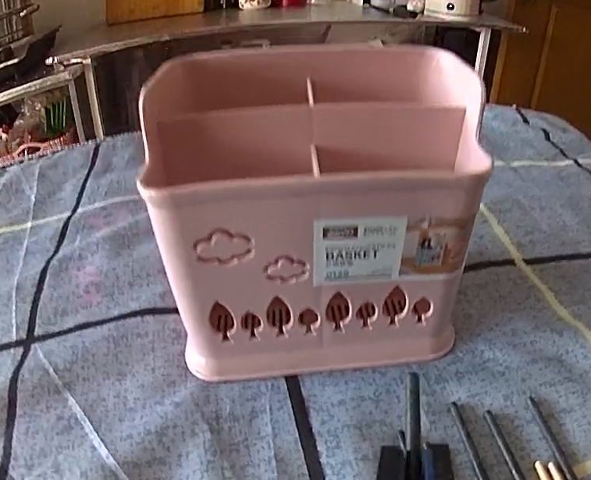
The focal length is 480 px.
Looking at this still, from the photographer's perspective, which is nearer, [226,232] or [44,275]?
[226,232]

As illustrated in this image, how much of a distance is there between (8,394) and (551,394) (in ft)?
1.00

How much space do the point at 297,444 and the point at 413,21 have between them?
1.11 metres

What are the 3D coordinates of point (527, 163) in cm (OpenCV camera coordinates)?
(22.6, -8.5, 44.1)

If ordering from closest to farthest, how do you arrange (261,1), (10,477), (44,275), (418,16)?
1. (10,477)
2. (44,275)
3. (418,16)
4. (261,1)

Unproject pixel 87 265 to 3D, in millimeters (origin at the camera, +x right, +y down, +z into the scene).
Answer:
(-152, 12, 326)

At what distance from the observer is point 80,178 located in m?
0.45

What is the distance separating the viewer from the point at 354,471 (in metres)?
0.19

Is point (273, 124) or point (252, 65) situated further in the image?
point (252, 65)

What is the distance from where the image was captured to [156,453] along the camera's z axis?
0.662 ft

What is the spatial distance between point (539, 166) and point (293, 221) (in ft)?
1.13

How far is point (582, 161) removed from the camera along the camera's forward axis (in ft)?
1.47

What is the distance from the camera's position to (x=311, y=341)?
0.24m

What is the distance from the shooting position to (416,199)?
0.625 ft

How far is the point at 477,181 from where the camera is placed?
0.19 metres

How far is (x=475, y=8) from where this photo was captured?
43.41 inches

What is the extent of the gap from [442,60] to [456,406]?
0.18 m

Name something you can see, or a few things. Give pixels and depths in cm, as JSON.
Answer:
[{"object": "blue checked cloth", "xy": [27, 424], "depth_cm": 22.0}]
